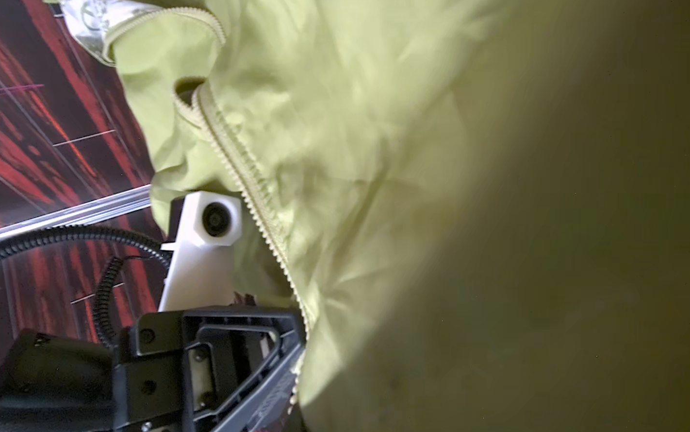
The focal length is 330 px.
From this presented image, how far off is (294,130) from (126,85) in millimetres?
320

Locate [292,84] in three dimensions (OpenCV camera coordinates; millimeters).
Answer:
(-22, -49, 133)

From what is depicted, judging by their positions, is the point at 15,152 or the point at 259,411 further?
the point at 15,152

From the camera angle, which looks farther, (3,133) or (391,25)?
(3,133)

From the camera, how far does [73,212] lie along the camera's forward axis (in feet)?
2.513

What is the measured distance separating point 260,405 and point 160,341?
0.198 ft

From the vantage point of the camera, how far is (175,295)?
191 millimetres

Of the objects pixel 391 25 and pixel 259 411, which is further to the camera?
pixel 259 411

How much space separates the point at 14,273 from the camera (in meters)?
0.702

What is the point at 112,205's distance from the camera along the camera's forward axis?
80.6 centimetres

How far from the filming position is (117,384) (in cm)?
15.0

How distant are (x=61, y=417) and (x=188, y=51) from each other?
11.12 inches

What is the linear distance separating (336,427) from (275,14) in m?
0.137

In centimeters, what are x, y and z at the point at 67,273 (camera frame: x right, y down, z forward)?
(-66.5, 12.9, 73.1)

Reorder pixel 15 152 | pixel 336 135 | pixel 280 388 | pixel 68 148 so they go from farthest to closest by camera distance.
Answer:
pixel 68 148 > pixel 15 152 > pixel 280 388 > pixel 336 135

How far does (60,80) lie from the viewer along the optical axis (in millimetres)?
518

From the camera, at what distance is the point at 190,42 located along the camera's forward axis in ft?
0.960

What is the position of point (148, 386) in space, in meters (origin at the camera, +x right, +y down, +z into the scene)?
(-0.099, 0.080, 0.154)

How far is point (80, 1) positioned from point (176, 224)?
24.9 cm

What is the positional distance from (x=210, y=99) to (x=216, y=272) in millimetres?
109

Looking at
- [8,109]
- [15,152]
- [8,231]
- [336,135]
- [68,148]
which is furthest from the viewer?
[8,231]

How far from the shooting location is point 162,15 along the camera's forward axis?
27.0cm

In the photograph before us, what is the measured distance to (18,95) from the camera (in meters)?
0.501
